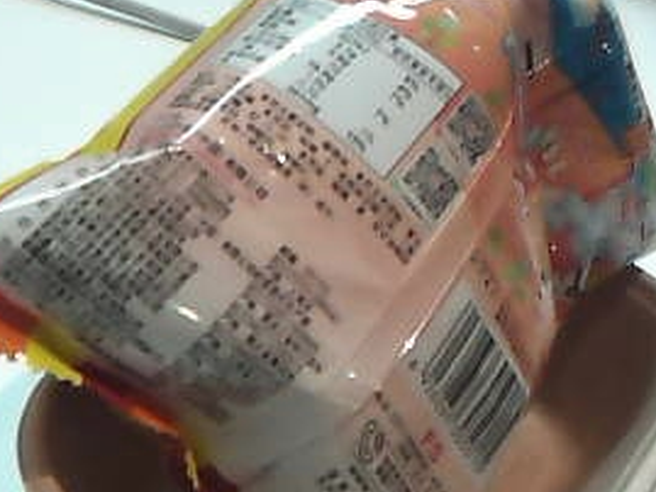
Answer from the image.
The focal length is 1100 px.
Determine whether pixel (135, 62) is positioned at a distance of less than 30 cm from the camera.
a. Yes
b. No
b.
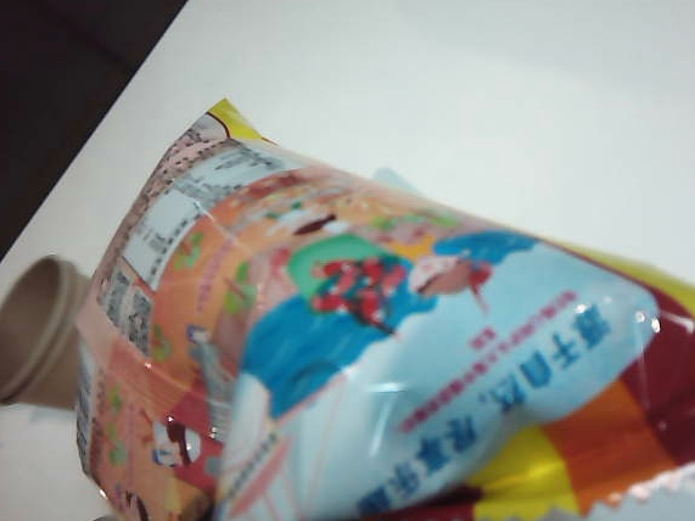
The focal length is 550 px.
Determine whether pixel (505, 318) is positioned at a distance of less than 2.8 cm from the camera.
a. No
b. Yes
a.
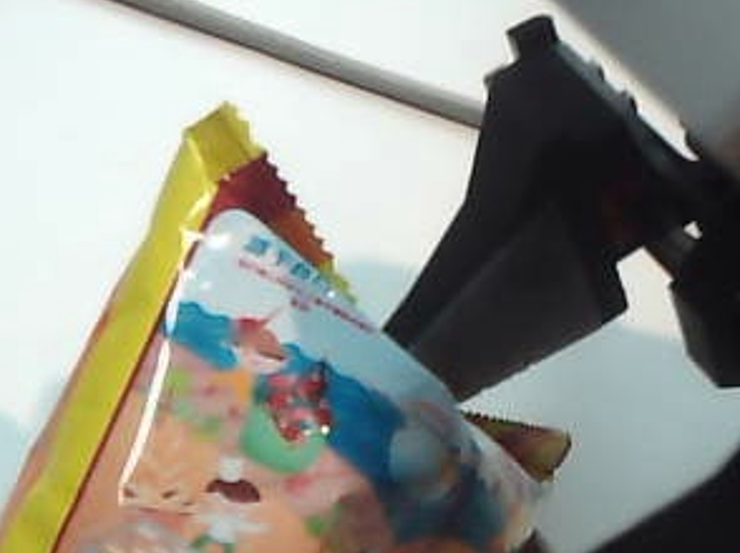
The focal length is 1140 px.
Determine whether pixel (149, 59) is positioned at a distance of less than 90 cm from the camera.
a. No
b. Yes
b.
